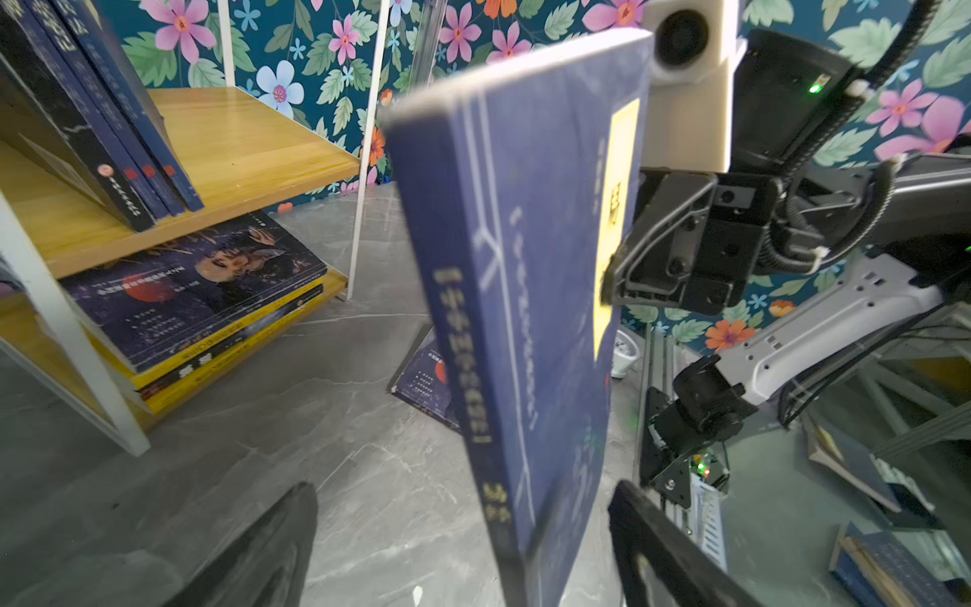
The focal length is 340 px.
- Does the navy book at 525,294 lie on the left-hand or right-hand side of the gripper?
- right
